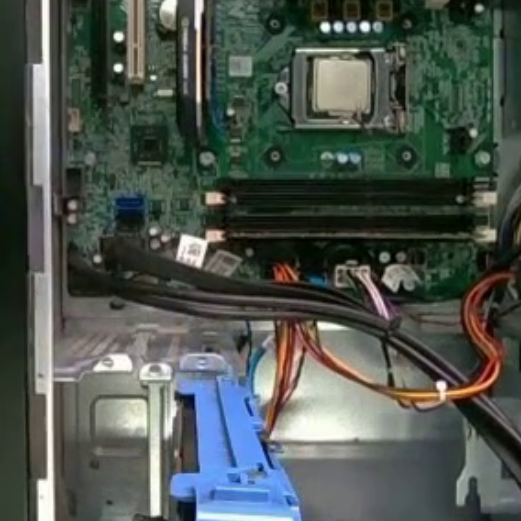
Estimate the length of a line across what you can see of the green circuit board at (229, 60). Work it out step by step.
Actual size ≈ 24.3 cm
Edge pixels: (64, 63), (493, 57)
Size in the image = √((493 - 64)² + (63 - 57)²) = 429 px
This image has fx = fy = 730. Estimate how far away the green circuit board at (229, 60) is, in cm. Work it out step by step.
Depth = focal length · actual size / size in the image = 730 · 24.3 / 429 = 41.3 cm
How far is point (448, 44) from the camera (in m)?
0.409
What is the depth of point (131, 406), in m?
0.430
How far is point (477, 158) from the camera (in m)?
0.409
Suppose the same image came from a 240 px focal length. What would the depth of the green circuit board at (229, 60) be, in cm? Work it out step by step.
Depth = focal length · actual size / size in the image = 240 · 24.3 / 429 = 13.6 cm
